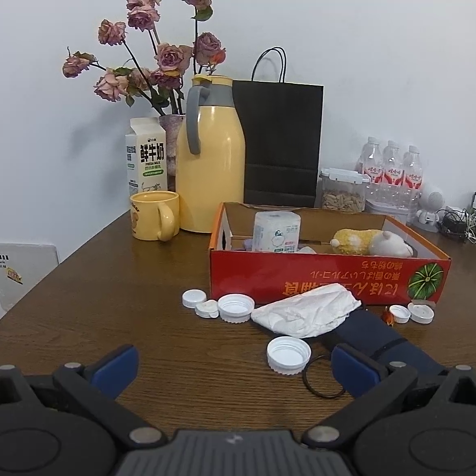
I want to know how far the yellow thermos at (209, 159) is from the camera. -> about 53.4 cm
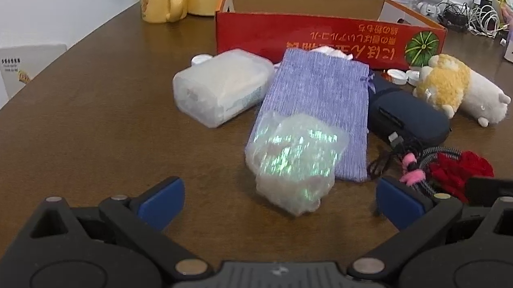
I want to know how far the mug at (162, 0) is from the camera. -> about 51.7 cm
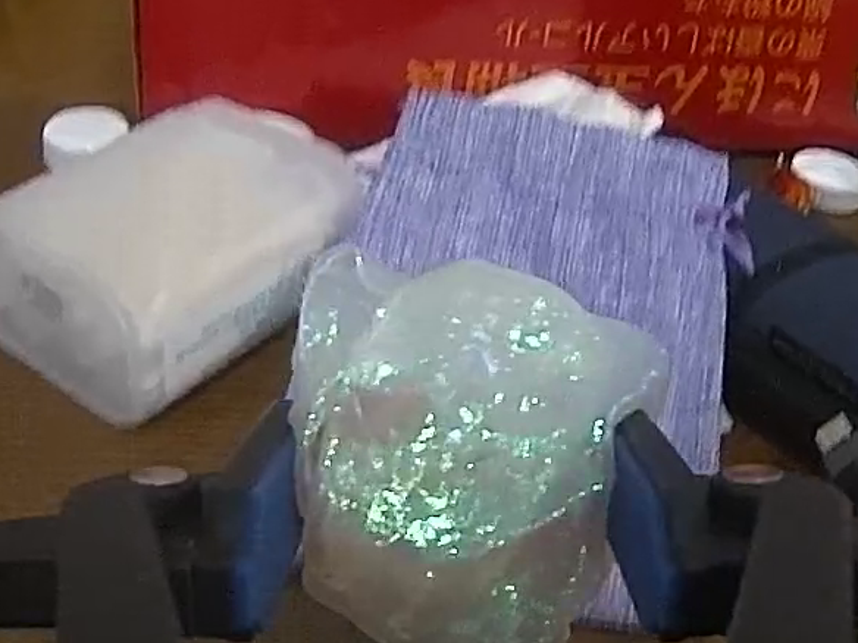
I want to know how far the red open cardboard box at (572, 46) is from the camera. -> about 36.5 cm
